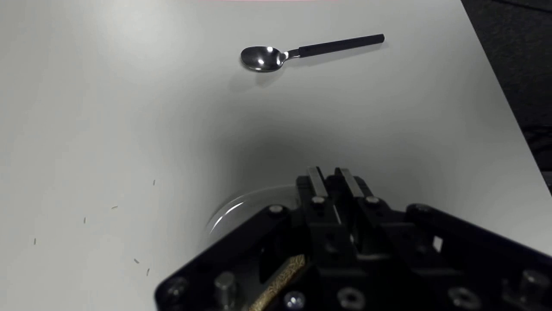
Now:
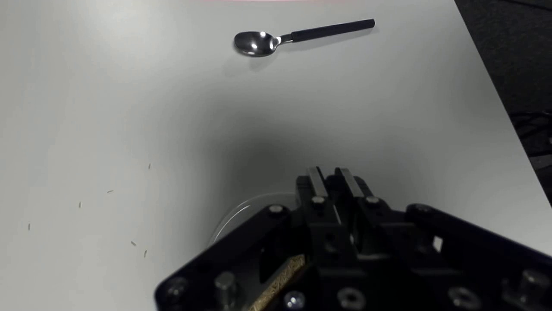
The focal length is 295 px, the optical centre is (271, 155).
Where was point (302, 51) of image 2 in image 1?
[310, 66]
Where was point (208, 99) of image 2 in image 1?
[214, 115]
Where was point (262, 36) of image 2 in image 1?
[269, 51]
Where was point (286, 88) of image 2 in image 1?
[293, 104]
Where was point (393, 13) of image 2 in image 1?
[404, 27]
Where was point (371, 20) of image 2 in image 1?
[381, 36]
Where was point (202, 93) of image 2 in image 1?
[208, 108]
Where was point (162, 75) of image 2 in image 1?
[169, 90]
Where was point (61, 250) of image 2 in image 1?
[66, 266]
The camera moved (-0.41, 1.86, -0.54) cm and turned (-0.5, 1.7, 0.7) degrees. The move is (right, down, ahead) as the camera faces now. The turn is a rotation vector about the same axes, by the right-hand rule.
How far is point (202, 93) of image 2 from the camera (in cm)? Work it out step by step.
Match in image 1: (208, 108)
Lens distortion: small
With the camera's turn undone = (208, 108) rotated by (0.5, -1.7, -0.7) degrees = (198, 106)
Parallax in y = 106 - 93 = 13 px
Pixels from centre = 106 - 155 = -49 px
Depth = (focal length * move down - pixels from centre * move ahead) / parallax = (295 * 1.86 - (-49) * (-0.54)) / 13 = (548.7 - 26.46) / 13 = 522.24 / 13 = 40.2 cm
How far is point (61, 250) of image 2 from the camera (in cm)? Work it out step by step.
Match in image 1: (66, 266)
Lens distortion: small
With the camera's turn undone = (66, 266) rotated by (0.5, -1.7, -0.7) degrees = (55, 268)
Parallax in y = 268 - 250 = 18 px
Pixels from centre = 268 - 155 = 113 px
Depth = (focal length * move down - pixels from centre * move ahead) / parallax = (295 * 1.86 - 113 * (-0.54)) / 18 = (548.7 - (-61.02)) / 18 = 609.72 / 18 = 33.9 cm
